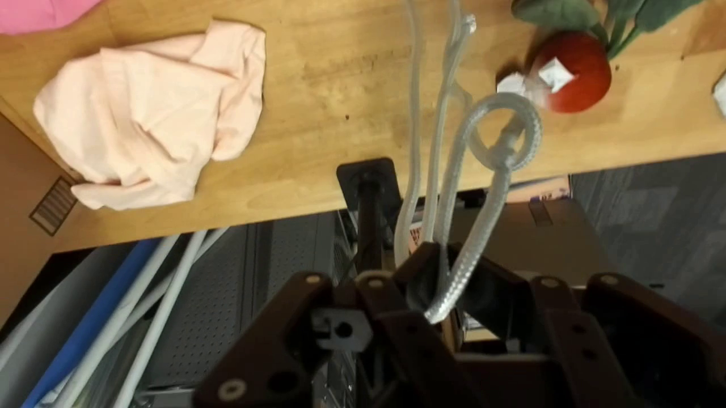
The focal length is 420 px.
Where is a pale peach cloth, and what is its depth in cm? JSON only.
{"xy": [147, 116], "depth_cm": 43.9}
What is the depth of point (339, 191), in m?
0.584
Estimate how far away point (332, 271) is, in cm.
129.4
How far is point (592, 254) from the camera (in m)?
0.926
